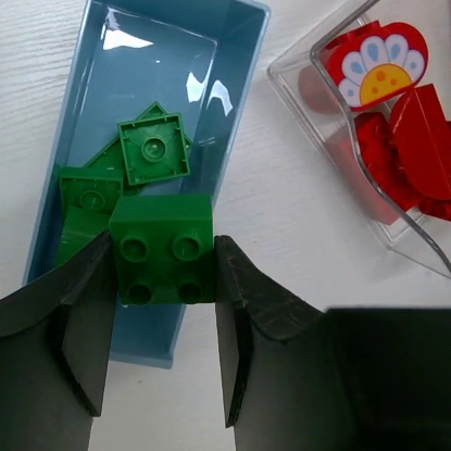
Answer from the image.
The light blue bin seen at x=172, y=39 has a depth from the camera of 0.240 m.
The range from the camera to the green plastic brick seen at x=162, y=235 is 0.129 m.
